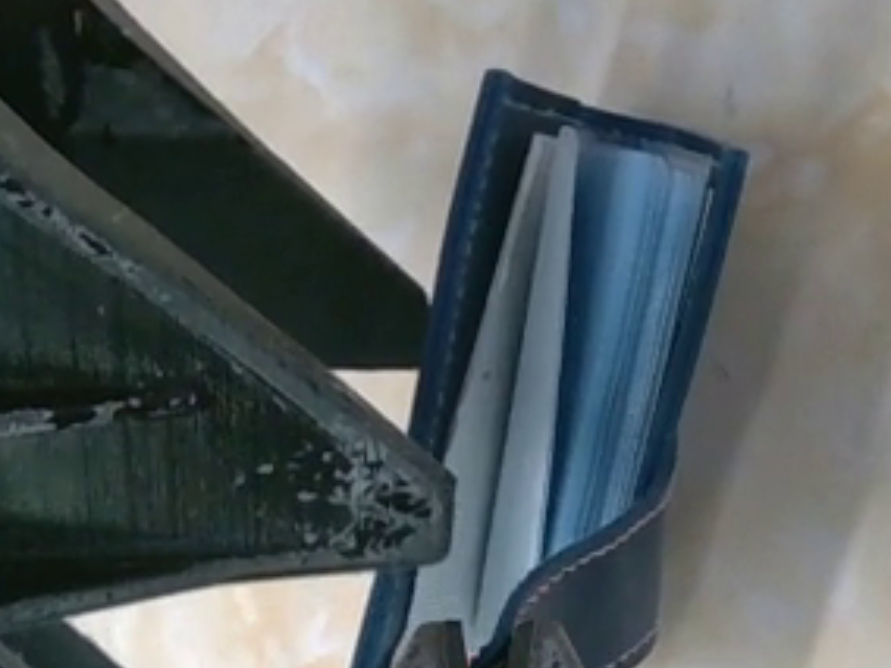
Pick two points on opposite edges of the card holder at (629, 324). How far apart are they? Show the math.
Actual span ≈ 3.5 cm
Edges: (414, 402), (675, 459)
Span in the image = √((675 - 414)² + (459 - 402)²) = 267 px
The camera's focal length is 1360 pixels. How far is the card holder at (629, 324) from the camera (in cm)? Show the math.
Depth = focal length × actual span / span in the image = 1360 × 3.5 / 267 = 17.8 cm
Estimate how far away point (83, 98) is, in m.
0.193
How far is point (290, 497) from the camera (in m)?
0.159
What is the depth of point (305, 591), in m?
0.302
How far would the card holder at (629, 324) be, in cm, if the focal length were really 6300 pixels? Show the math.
Depth = focal length × actual span / span in the image = 6300 × 3.5 / 267 = 82.6 cm
